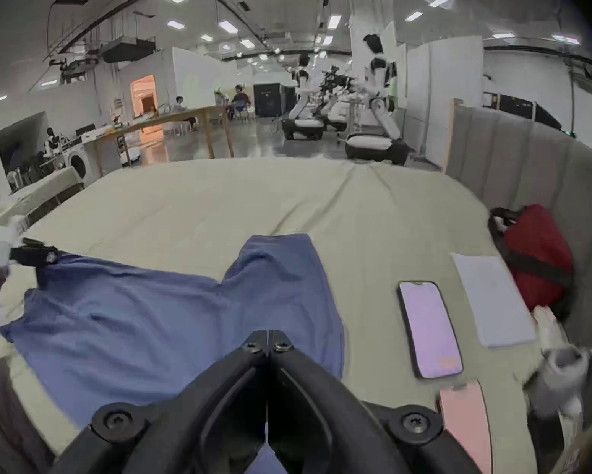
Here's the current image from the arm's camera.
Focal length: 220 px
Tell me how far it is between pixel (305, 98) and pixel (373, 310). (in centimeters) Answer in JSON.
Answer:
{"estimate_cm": 369.8}
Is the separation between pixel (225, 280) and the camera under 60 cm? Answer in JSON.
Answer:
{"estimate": true}
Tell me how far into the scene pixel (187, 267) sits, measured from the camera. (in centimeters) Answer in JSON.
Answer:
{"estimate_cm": 36.5}
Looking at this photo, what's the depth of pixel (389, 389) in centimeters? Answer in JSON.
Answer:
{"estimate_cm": 20.4}
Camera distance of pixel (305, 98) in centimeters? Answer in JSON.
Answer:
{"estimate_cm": 312.5}
